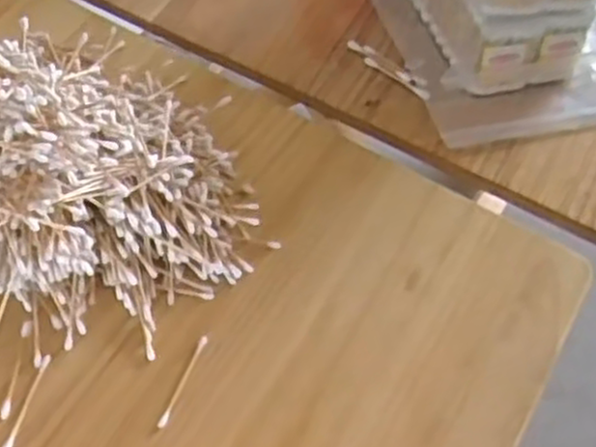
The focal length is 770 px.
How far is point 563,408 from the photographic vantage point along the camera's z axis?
1157mm

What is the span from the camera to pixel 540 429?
1.141 m

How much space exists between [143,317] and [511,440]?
0.905 ft

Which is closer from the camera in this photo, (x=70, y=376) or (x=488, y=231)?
(x=70, y=376)

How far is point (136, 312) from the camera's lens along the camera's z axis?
1.868ft

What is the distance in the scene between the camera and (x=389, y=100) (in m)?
0.734

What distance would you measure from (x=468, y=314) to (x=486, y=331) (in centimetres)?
1.9

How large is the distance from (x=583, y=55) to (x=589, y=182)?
0.148 meters

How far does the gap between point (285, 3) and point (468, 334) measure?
0.392m

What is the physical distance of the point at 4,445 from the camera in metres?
0.518

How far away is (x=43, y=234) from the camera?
0.524 meters

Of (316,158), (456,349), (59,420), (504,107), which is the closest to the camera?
(59,420)

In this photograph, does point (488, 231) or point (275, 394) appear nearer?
point (275, 394)

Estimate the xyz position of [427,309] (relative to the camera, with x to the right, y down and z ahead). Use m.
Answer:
(0.099, 0.066, 0.598)

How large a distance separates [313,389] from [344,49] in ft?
1.162

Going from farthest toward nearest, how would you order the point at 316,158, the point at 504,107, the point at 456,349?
1. the point at 504,107
2. the point at 316,158
3. the point at 456,349

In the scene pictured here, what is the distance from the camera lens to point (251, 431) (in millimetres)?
538

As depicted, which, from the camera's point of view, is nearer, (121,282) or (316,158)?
(121,282)

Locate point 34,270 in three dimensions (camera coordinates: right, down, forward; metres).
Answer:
(-0.181, 0.032, 0.525)

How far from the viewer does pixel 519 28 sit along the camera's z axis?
69.3 cm

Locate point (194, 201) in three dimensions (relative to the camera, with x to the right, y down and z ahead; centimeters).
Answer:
(-8.0, -1.7, 59.6)

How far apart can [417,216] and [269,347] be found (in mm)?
169

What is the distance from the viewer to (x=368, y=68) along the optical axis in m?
0.749
